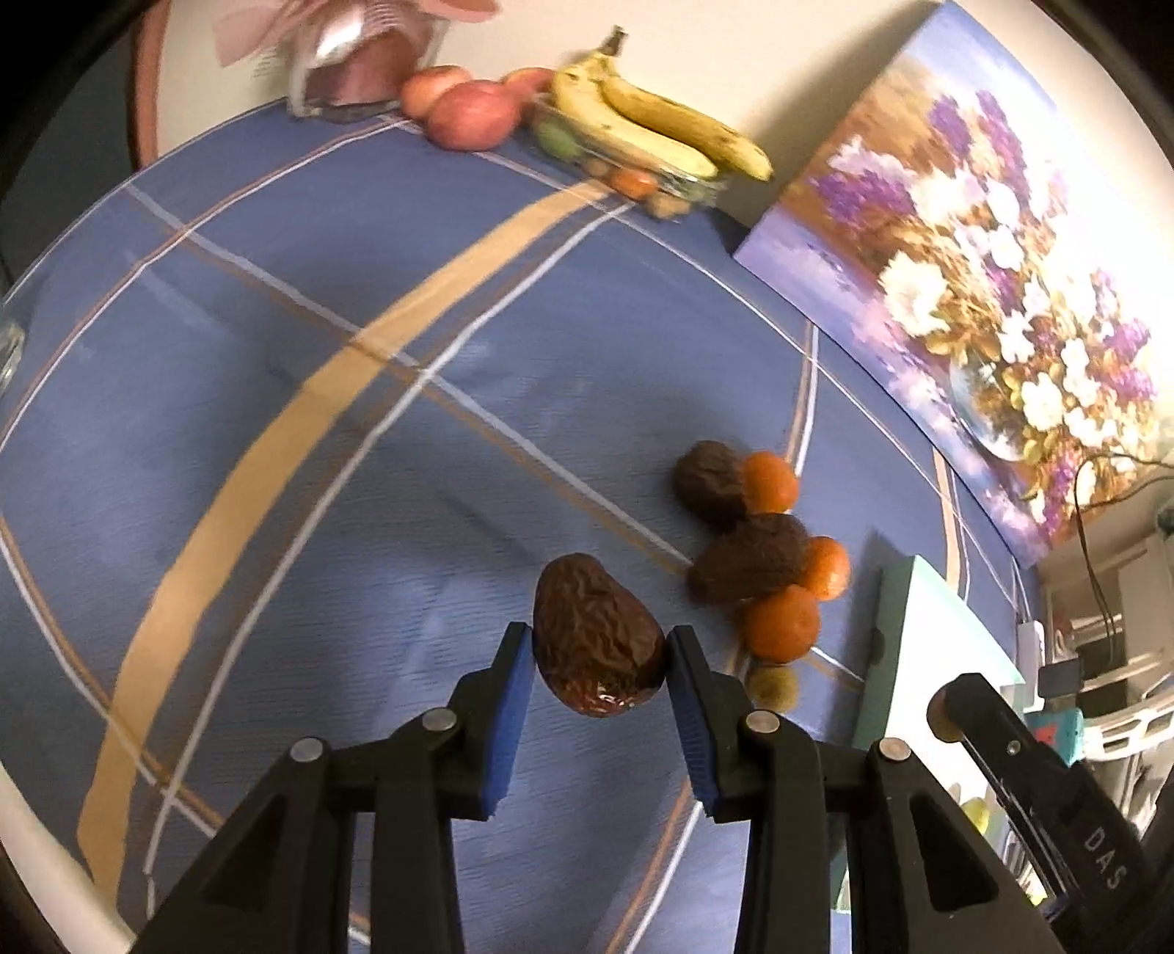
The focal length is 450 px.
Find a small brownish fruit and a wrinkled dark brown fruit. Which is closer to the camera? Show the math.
Small brownish fruit: at (771, 686), depth: about 18.7 cm
Wrinkled dark brown fruit: at (594, 643), depth: about 10.6 cm
Compare the depths: 10.6 < 18.7
Answer: wrinkled dark brown fruit
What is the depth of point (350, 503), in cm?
16.3
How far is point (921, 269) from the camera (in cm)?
28.1
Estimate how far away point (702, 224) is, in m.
0.36
